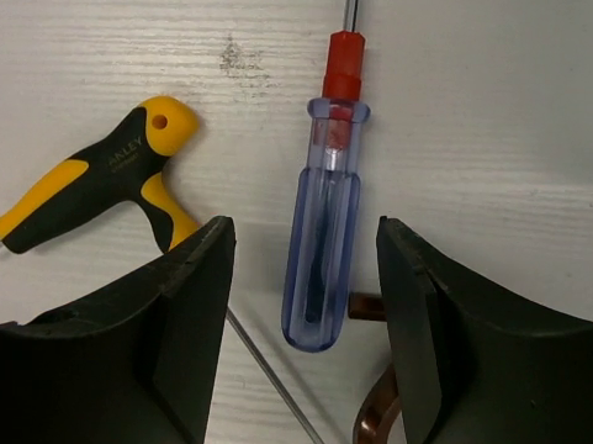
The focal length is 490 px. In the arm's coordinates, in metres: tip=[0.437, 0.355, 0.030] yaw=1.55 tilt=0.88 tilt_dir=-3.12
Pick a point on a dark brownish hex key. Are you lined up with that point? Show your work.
Dark brownish hex key: pixel (376, 423)
Going straight down, the gripper lands at: (306, 224)
Error right in the image ≈ 0.022 m
Error up in the image ≈ -0.066 m
Image right, in the arm's axes = (cos(yaw), sin(yaw)) = (cos(1.55), sin(1.55)) = (0.021, 1.000)
Image up, in the arm's axes = (-sin(yaw), cos(yaw)) = (-1.000, 0.021)
Move = error right × image right + error up × image up = 0.022 × (0.021, 1.000) + (-0.066) × (-1.000, 0.021) = (0.066, 0.021) m
New position = tip + move = (0.437, 0.355) + (0.066, 0.021) = (0.503, 0.376) m
Distance to move = √(0.066² + 0.021²) = 0.069 m
Lined up (within 0.02 m)? 0.069 ≥ 0.02, so no
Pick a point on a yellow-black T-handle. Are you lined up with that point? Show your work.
Yellow-black T-handle: pixel (100, 181)
Going straight down, the gripper lands at: (306, 224)
Error right in the image ≈ -0.069 m
Error up in the image ≈ 0.014 m
Image right, in the arm's axes = (cos(yaw), sin(yaw)) = (cos(1.55), sin(1.55)) = (0.021, 1.000)
Image up, in the arm's axes = (-sin(yaw), cos(yaw)) = (-1.000, 0.021)
Move = error right × image right + error up × image up = -0.069 × (0.021, 1.000) + 0.014 × (-1.000, 0.021) = (-0.015, -0.069) m
New position = tip + move = (0.437, 0.355) + (-0.015, -0.069) = (0.422, 0.286) m
Distance to move = √((-0.015)² + (-0.069)²) = 0.071 m
Lined up (within 0.02 m)? 0.071 ≥ 0.02, so no
